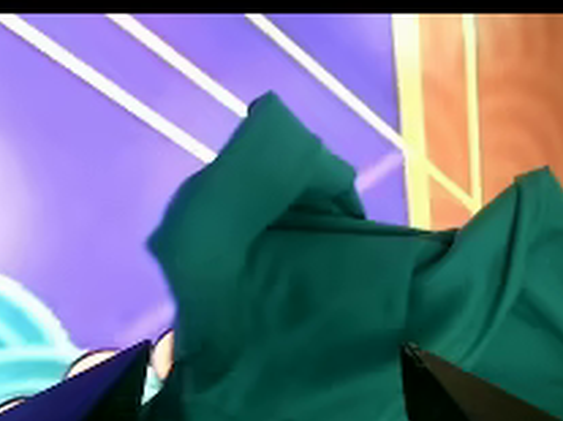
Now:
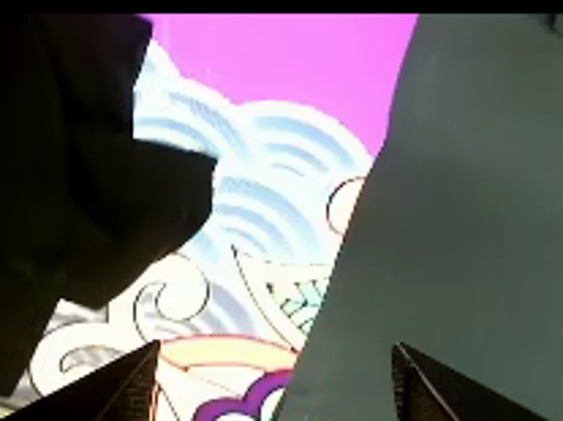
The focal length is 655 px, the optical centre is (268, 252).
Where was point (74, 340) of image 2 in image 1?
out of view
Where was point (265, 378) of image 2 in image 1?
out of view
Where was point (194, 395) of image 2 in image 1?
out of view
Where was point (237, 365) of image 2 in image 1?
out of view
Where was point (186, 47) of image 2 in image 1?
out of view
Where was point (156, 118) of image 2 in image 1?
out of view
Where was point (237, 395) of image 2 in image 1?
out of view
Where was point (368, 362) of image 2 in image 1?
out of view
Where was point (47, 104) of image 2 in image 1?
out of view
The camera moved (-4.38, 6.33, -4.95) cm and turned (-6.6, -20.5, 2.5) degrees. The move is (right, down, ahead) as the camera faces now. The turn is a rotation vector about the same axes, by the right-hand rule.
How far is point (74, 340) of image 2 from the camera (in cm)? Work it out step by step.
Match in image 1: out of view, so can't triangulate
Estimated depth: about 32.8 cm
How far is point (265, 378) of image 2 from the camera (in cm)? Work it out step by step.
Match in image 1: out of view, so can't triangulate
Estimated depth: about 34.7 cm
